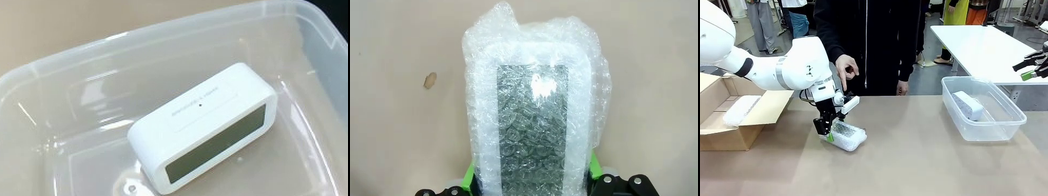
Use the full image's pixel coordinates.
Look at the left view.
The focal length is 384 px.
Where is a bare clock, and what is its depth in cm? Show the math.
Position in the image: (203, 125)
Edges: (141, 164), (271, 87)
Span in pixels = √((271 - 141)² + (164 - 87)²) = 151 px
Physical span ≈ 13.2 cm
Depth = focal length × physical span / span in pixels = 384 × 13.2 / 151 = 33.6 cm
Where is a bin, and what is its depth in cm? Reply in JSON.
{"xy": [69, 193], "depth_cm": 37.7}
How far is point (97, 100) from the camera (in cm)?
38.8
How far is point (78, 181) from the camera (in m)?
0.384
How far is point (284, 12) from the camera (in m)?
0.348
